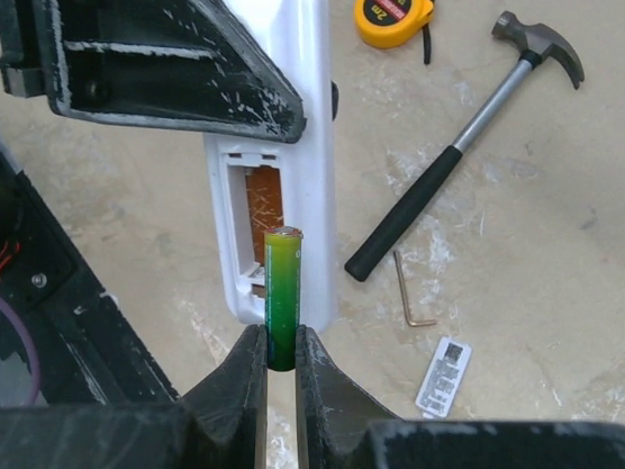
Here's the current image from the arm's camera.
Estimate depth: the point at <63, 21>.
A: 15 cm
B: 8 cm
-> A: 15 cm
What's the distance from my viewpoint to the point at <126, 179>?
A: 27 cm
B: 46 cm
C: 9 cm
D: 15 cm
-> B: 46 cm
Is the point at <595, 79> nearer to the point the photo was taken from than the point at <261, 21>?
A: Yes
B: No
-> B: No
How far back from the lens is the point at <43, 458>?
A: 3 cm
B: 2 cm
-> A: 3 cm
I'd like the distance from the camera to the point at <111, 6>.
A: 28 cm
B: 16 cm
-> B: 16 cm
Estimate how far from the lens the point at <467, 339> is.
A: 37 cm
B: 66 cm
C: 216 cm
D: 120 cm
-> A: 37 cm
